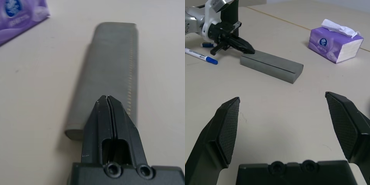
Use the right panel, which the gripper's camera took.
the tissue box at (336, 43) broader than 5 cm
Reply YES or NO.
YES
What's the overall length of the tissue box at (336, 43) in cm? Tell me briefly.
About 14.6 cm, I think.
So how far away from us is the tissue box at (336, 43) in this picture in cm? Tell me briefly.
I'd estimate 40.5 cm.
